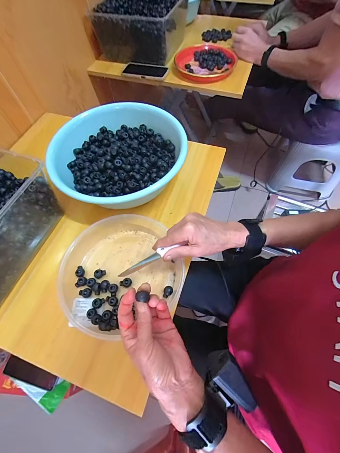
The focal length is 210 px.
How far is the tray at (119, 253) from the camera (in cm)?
40.8
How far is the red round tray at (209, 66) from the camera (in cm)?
76.2
